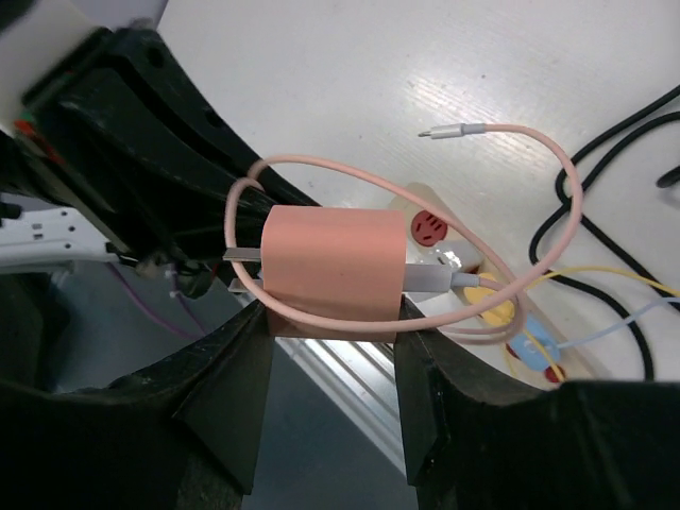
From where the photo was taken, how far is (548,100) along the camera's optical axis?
0.385 meters

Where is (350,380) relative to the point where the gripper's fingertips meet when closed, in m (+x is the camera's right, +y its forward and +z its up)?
(0.007, 0.334, -0.129)

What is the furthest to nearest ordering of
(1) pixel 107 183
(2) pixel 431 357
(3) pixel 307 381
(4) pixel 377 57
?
(3) pixel 307 381 > (4) pixel 377 57 > (1) pixel 107 183 > (2) pixel 431 357

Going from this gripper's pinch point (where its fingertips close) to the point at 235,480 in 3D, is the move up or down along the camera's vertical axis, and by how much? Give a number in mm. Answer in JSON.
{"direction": "down", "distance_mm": 35}

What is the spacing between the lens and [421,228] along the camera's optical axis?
0.412m

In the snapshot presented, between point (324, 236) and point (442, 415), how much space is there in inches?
2.61

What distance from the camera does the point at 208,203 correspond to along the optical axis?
0.620ft

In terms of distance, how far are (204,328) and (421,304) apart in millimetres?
323

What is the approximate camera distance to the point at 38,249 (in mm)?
412

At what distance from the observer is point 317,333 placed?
13.7cm

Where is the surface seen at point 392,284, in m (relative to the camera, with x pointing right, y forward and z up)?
(0.013, 0.124, -0.009)

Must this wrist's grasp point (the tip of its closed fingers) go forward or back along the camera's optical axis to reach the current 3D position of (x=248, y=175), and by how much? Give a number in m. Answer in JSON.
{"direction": "forward", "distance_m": 0.037}

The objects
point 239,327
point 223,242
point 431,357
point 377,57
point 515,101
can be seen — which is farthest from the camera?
point 377,57

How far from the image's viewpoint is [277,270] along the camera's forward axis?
12.4 centimetres

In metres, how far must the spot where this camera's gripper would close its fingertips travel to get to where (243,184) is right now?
0.069

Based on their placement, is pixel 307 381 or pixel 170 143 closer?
pixel 170 143

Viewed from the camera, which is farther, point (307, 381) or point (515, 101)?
point (307, 381)

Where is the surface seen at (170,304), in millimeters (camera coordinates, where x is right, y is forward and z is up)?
(-267, 627, -77)

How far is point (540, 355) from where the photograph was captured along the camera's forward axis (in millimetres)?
319

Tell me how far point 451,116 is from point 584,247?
18.1cm

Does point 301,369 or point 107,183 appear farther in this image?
point 301,369

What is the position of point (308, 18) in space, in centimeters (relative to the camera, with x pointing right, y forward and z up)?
(-4.9, 51.1, 28.8)

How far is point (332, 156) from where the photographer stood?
1.625 ft

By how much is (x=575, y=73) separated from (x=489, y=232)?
161 mm

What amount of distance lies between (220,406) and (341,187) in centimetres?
41.7

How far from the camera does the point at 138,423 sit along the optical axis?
0.054m

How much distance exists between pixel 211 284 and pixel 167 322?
11.8cm
